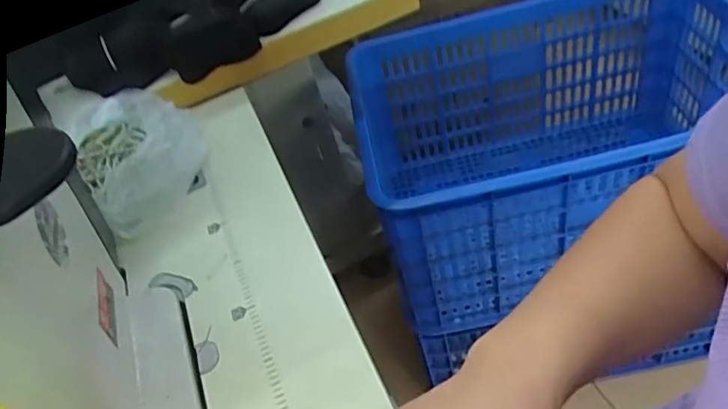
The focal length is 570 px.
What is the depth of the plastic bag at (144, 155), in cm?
56.3
